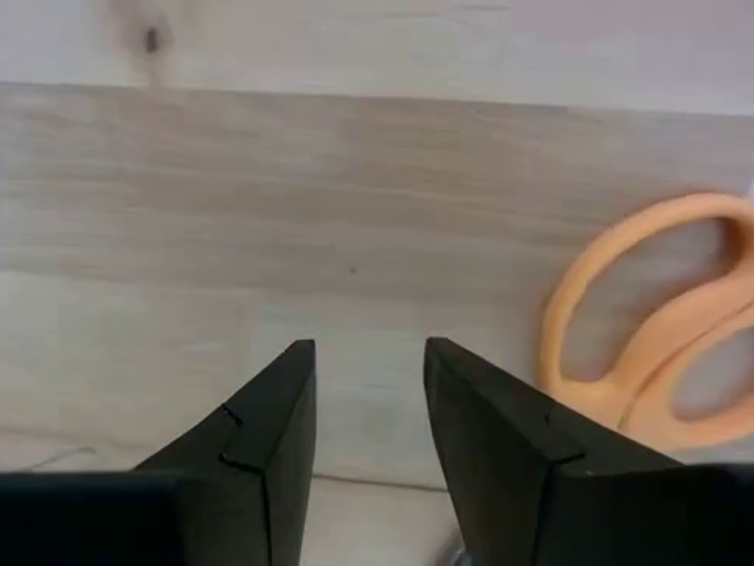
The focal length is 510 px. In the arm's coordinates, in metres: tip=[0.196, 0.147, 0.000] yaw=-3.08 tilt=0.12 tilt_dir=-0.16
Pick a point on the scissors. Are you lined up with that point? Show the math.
Scissors: at (625, 401)
Going straight down, the gripper lands at: (384, 322)
Offset right in the image ~ 0.063 m
Offset up in the image ~ -0.019 m
Image right, in the arm's axes = (cos(yaw), sin(yaw)) = (cos(-3.08), sin(-3.08)) = (-0.998, -0.062)
Image up, in the arm's axes = (-sin(yaw), cos(yaw)) = (0.062, -0.998)
Move = offset right * image right + offset up * image up = 0.063 * (-0.998, -0.062) + (-0.019) * (0.062, -0.998) = (-0.064, 0.015) m
Target = tip + move = (0.196, 0.147) + (-0.064, 0.015) = (0.132, 0.162) m
Length of the move = sqrt((-0.064)**2 + 0.015**2) = 0.066 m
Lined up (within 0.02 m)? 0.066 >= 0.02, so no
